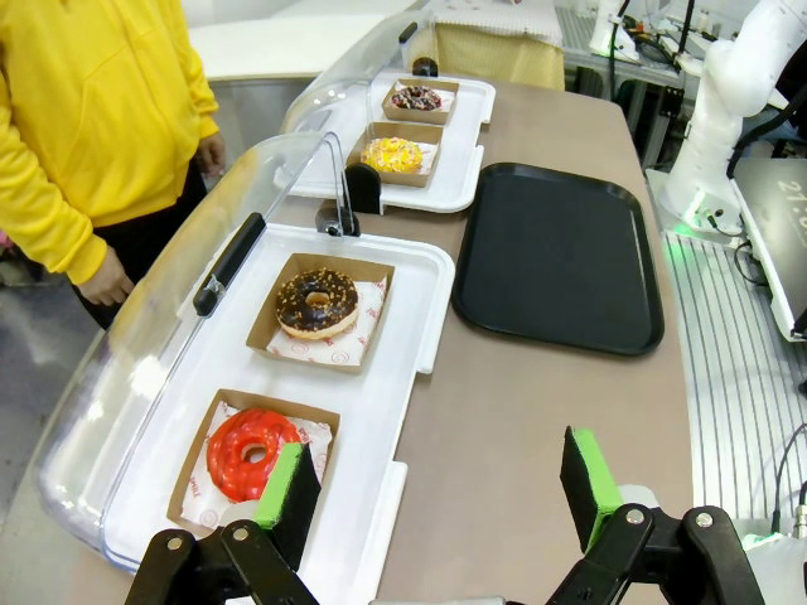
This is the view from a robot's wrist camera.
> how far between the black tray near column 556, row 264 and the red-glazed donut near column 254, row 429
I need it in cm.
My estimate is 42.4 centimeters.
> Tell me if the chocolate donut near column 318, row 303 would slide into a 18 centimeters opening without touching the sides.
Yep
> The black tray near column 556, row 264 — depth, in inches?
That's 22.8 inches.
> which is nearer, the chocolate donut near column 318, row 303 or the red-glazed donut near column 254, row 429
The red-glazed donut is closer.
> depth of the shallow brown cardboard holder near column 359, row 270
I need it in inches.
Somewhere near 21.3 inches.
